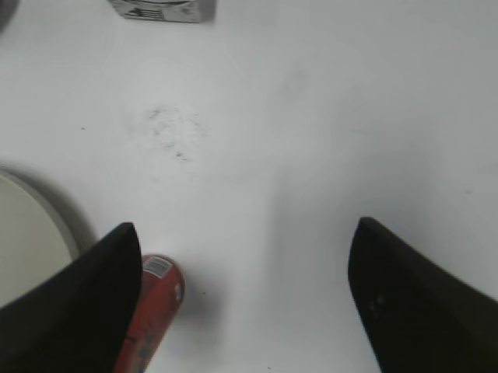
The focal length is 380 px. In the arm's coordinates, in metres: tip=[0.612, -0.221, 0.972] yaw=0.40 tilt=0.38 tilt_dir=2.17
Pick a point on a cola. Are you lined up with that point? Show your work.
Cola: at (152, 315)
Going straight down, the gripper lands at: (260, 189)
Error right in the image: about -0.071 m
Error up in the image: about -0.078 m
Image right, in the arm's axes = (cos(yaw), sin(yaw)) = (cos(0.40), sin(0.40)) = (0.921, 0.389)
Image up, in the arm's axes = (-sin(yaw), cos(yaw)) = (-0.389, 0.921)
Move = error right * image right + error up * image up = -0.071 * (0.921, 0.389) + (-0.078) * (-0.389, 0.921) = (-0.035, -0.099) m
Target = tip + move = (0.612, -0.221) + (-0.035, -0.099) = (0.577, -0.320) m
Length of the move = sqrt((-0.035)^2 + (-0.099)^2) = 0.105 m
Lined up (within 0.02 m)? 0.105 >= 0.02, so no
